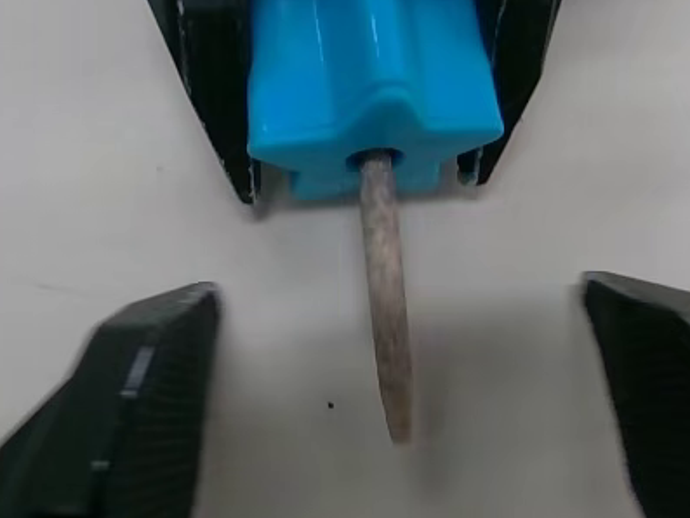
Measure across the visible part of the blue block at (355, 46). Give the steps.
True size ≈ 3.0 cm
Endpoints: (252, 54), (479, 37)
Size in the image = sqrt((479 - 252)^2 + (54 - 37)^2) = 228 px
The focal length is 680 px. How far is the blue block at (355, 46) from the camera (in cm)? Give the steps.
Distance = focal length * true size / size in the image = 680 * 3.0 / 228 = 8.9 cm
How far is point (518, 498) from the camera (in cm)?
9.4
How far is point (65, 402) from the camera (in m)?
0.068
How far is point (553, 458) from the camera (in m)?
0.096
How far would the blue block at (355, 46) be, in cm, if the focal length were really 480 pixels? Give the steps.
Distance = focal length * true size / size in the image = 480 * 3.0 / 228 = 6.3 cm
